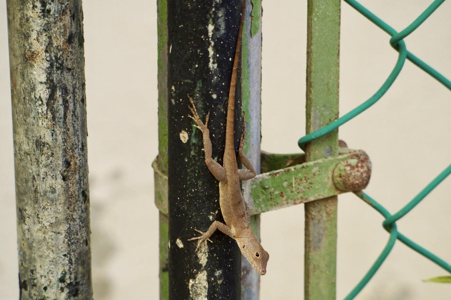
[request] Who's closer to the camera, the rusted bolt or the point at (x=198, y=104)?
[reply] The point at (x=198, y=104)
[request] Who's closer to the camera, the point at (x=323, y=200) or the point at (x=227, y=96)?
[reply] The point at (x=227, y=96)
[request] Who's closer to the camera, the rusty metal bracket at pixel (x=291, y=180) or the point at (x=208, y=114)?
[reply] The point at (x=208, y=114)
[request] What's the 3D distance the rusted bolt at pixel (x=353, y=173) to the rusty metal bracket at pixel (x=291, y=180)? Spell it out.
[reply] Three centimetres
